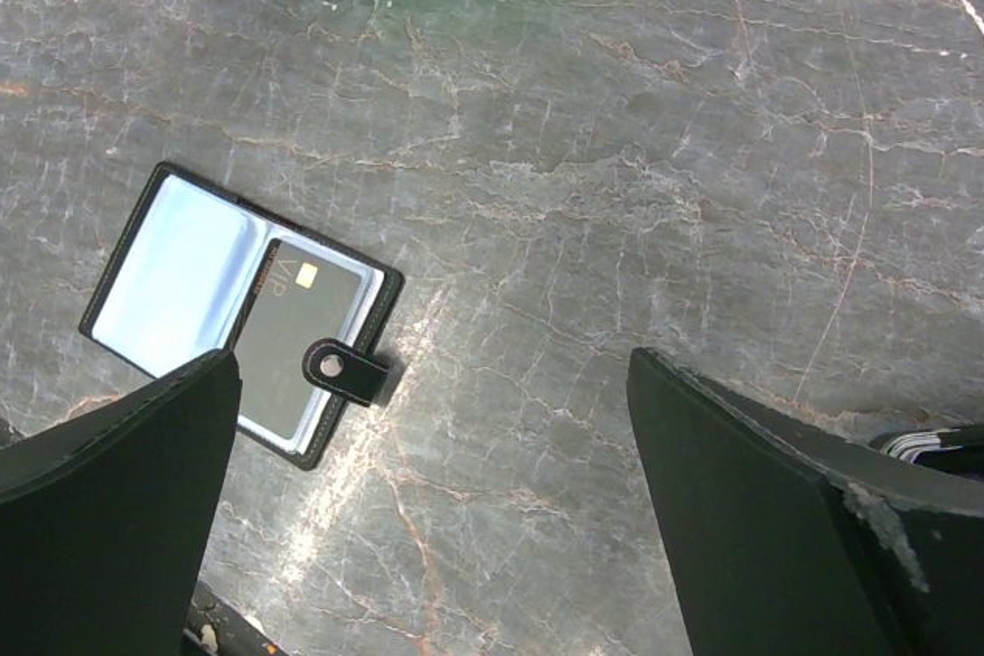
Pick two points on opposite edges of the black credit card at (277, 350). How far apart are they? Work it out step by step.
Real size ≈ 8.5 cm
Edges: (248, 419), (319, 257)
Apparent size = √((319 - 248)² + (419 - 257)²) = 177 px
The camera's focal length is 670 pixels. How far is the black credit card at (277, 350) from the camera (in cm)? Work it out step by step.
Depth = focal length · real size / apparent size = 670 · 8.5 / 177 = 32.2 cm
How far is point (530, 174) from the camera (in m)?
0.312
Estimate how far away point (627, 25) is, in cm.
31.0
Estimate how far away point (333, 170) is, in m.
0.340
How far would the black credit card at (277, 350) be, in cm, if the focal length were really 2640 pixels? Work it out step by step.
Depth = focal length · real size / apparent size = 2640 · 8.5 / 177 = 126.8 cm
